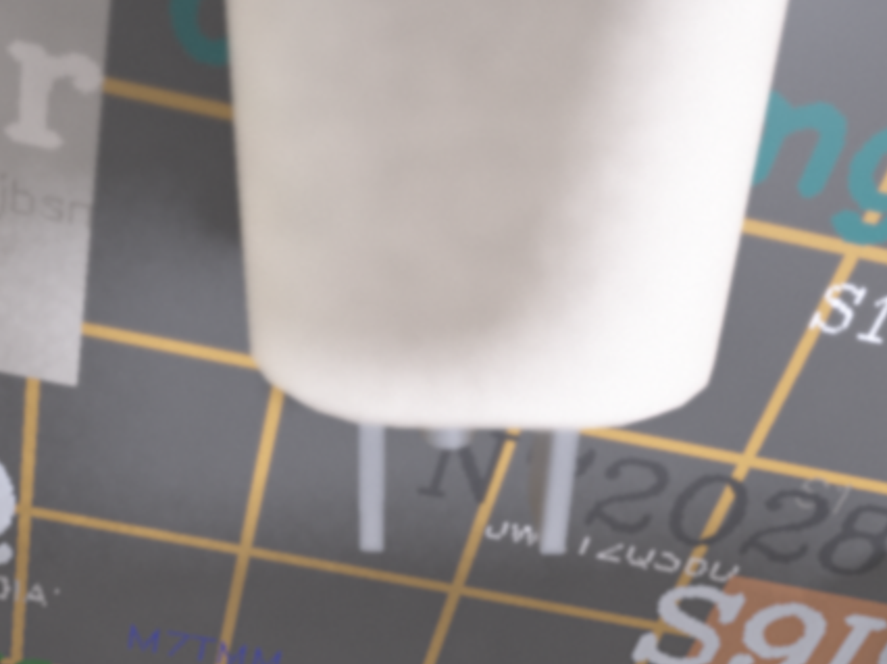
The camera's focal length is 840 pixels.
> which direction should the robot hand go, and how much, to face point (667,646) straight on
Use millimeters.
25 right / 11 down
> how far ahead along the gripper direction is point (667,646)
Use millimeters. Number only.
8
> Give me the depth of the plug at (498,144). Use millimeters. Number only.
37
> How far ahead, along the approach direction, is point (788,590) from the gripper fingers, in millimeters? Number only.
8
> Which direction, up or down in its own view, must the hand go to point right at the plug at (498,144)?
up
